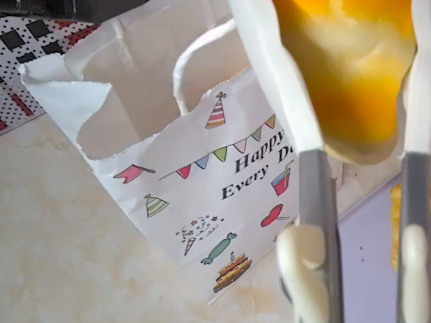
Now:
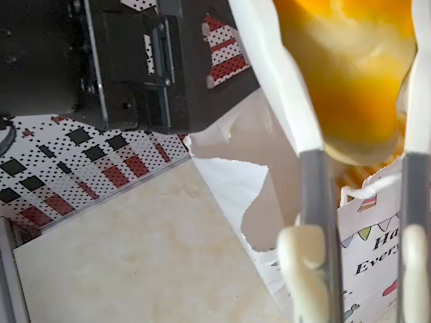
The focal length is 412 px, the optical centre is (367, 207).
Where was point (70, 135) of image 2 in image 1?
out of view
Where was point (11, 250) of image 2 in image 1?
out of view
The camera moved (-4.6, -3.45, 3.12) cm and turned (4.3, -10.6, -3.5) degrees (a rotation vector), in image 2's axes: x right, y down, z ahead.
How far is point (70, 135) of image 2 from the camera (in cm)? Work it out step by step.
Same point in image 1: out of view, so can't triangulate
Depth ~ 51.5 cm
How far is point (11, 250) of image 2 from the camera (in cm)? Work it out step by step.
Same point in image 1: out of view, so can't triangulate
Depth ~ 51.5 cm
